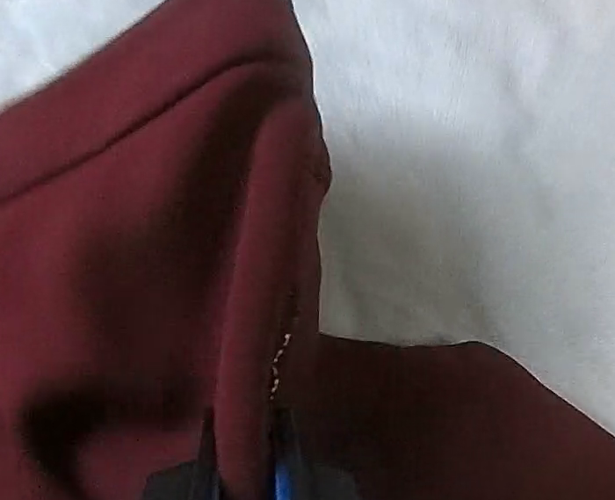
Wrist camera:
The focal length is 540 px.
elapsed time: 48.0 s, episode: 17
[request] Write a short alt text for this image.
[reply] Close-up of a gripper at a fold of maroon cloth over a whitish sheet.
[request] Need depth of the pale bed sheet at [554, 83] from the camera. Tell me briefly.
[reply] Estimated at 256 mm.
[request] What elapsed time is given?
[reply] 48.0 s
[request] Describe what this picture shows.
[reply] A dark red piece of fabric, possibly a garment, lies on a pale cloth surface, with a fold of it between the dark jaws of a gripper at the bottom of the view.
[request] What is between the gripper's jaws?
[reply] A fold of dark red fabric
